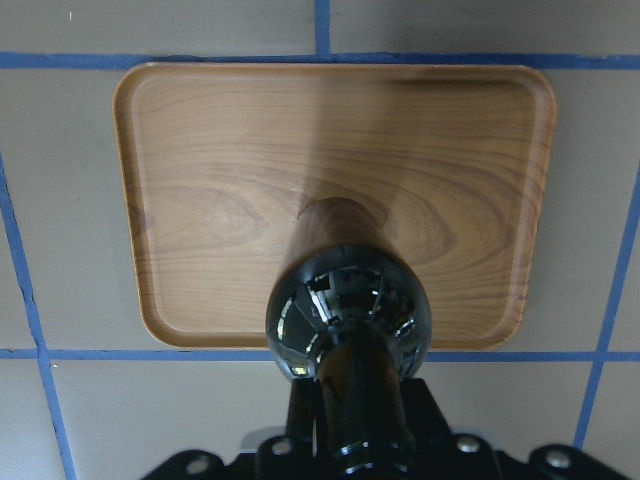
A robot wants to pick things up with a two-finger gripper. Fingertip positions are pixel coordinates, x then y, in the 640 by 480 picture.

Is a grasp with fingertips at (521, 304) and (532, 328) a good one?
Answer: No

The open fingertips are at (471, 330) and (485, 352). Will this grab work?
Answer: Yes

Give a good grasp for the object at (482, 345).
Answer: [[475, 328], [486, 355]]

